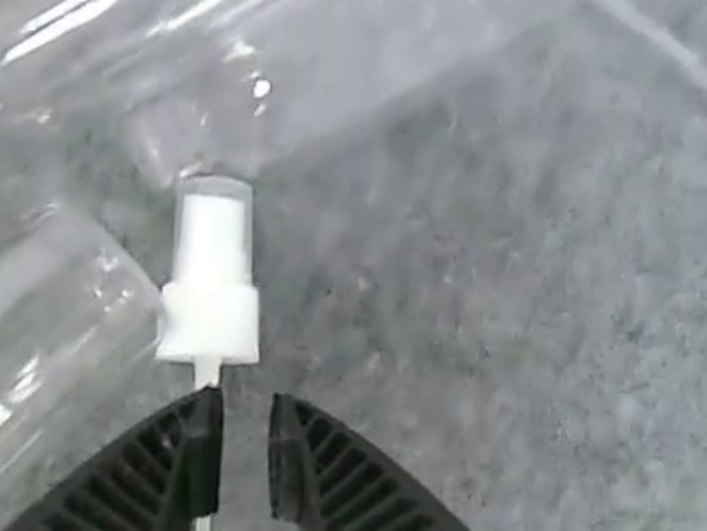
**Question:** Estimate depth: the surface at <695, 490>. (in millimeters) Tell me briefly.
**Answer:** Depth: 252 millimetres.

**Question:** Estimate depth: the surface at <528, 410>. (in millimeters) Tell me briefly.
**Answer:** Depth: 233 millimetres.

**Question:** Estimate depth: the surface at <588, 91>. (in millimeters) Tell me briefly.
**Answer:** Depth: 253 millimetres.

**Question:** Estimate depth: the surface at <292, 22>. (in millimeters) Tell me briefly.
**Answer:** Depth: 220 millimetres.

**Question:** Estimate depth: the surface at <120, 417>. (in millimeters) Tell me briefly.
**Answer:** Depth: 191 millimetres.

**Question:** Estimate depth: the surface at <488, 474>. (in millimeters) Tell me briefly.
**Answer:** Depth: 227 millimetres.

**Question:** Guess how far the surface at <511, 264> is from the lens. (in millimeters) Tell me briefly.
**Answer:** 236 millimetres or so.

